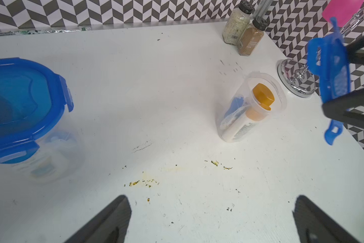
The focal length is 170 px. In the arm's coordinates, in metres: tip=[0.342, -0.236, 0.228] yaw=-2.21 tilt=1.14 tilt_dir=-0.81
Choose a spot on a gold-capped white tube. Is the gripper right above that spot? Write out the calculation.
Gold-capped white tube: pixel (263, 97)
Going straight down, the gripper lands at: (156, 223)
Gap right in the picture ~ 0.140 m
Gap up in the picture ~ 0.169 m
Picture right, in the arm's axes = (cos(yaw), sin(yaw)) = (cos(-2.21), sin(-2.21)) = (-0.597, -0.803)
Picture up, in the arm's axes = (-sin(yaw), cos(yaw)) = (0.803, -0.597)
Move = gap right * picture right + gap up * picture up = 0.140 * (-0.597, -0.803) + 0.169 * (0.803, -0.597) = (0.052, -0.213) m
Target = tip + move = (0.342, -0.236) + (0.052, -0.213) = (0.394, -0.449) m
Distance to move = sqrt(0.052**2 + (-0.213)**2) = 0.219 m
Lined up (within 0.02 m)? 0.219 >= 0.02, so no
